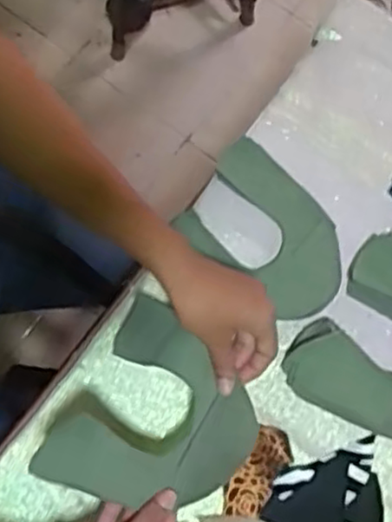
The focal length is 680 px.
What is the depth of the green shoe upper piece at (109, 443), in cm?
52.5
